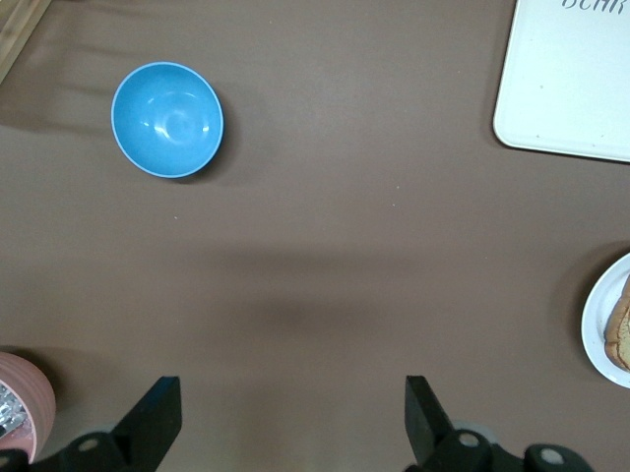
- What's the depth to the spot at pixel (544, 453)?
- Somewhere near 9.5 cm.
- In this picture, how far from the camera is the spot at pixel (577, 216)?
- The spot at pixel (577, 216) sits about 53.0 cm away.
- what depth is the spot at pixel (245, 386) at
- The camera is 57.4 cm from the spot at pixel (245, 386).
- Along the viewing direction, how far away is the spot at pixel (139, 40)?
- The spot at pixel (139, 40) sits about 48.6 cm away.
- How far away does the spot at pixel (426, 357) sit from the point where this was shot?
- Looks like 56.6 cm.
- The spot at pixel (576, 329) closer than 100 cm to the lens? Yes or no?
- Yes
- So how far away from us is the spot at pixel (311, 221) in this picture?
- Roughly 52.9 cm.
